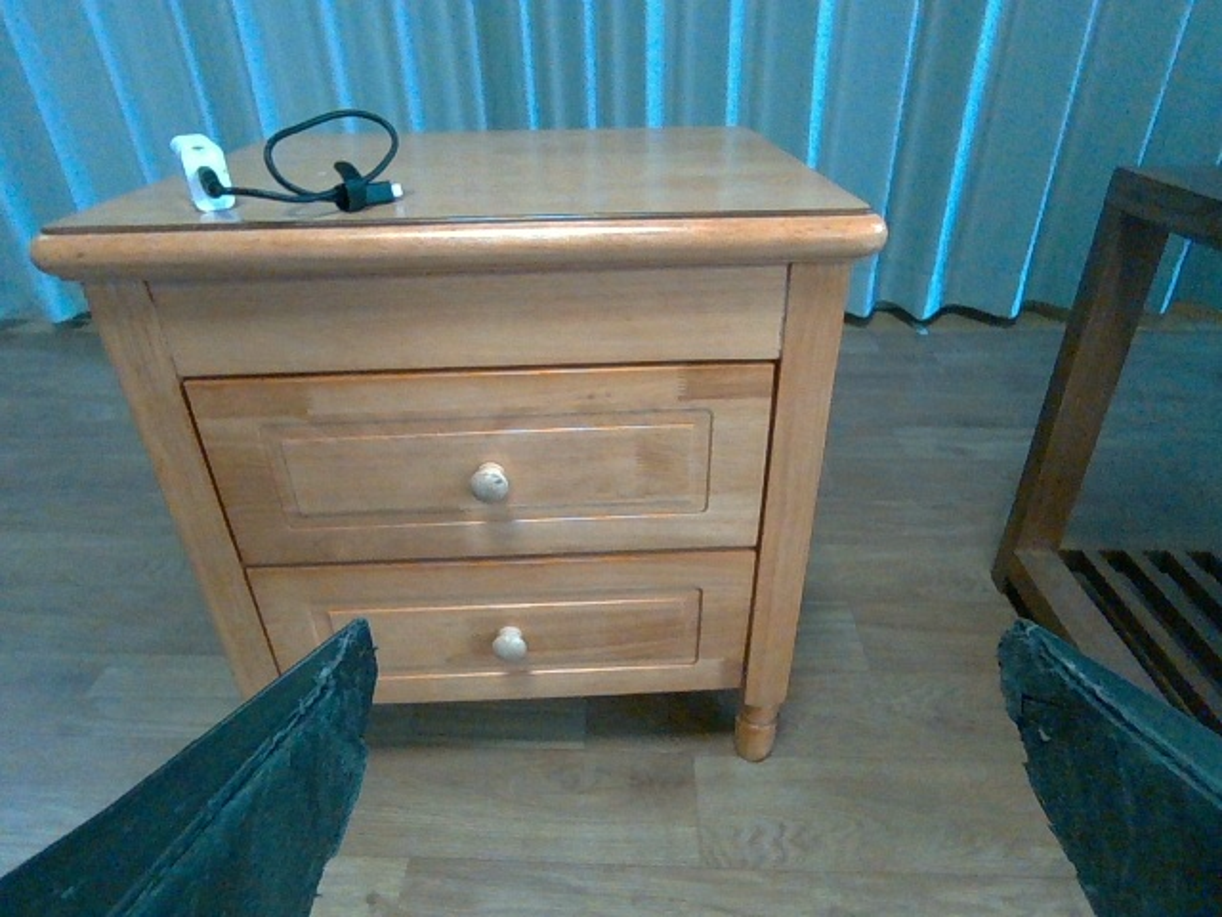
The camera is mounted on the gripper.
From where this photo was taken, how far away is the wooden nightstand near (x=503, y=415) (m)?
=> about 0.490 meters
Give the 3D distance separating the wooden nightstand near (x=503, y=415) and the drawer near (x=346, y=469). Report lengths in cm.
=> about 11.3 centimeters
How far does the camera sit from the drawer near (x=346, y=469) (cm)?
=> about 50.5 centimeters
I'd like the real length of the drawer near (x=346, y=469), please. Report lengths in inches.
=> about 14.5 inches
